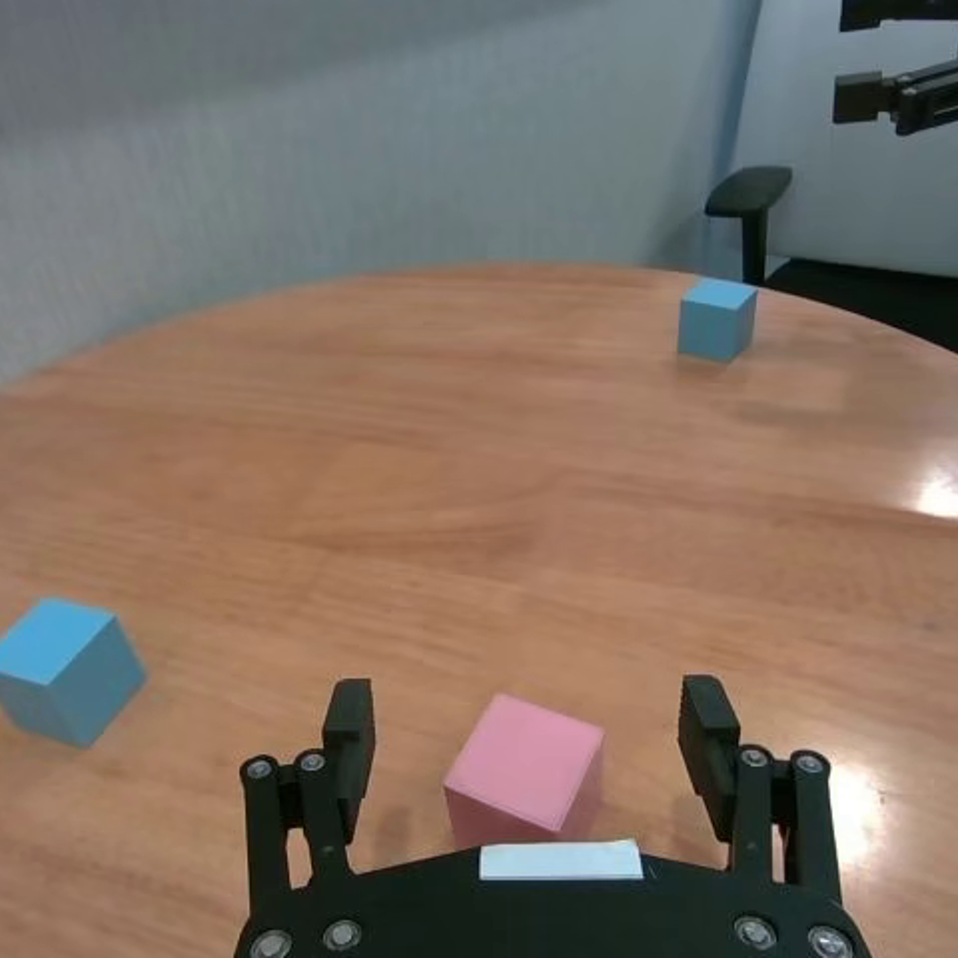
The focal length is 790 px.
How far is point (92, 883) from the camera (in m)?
0.20
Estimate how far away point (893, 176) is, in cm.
118.5
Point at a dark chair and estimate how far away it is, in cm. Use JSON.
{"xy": [751, 192], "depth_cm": 113.5}
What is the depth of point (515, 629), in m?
0.27
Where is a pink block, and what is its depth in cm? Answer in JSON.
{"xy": [527, 769], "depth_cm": 18.5}
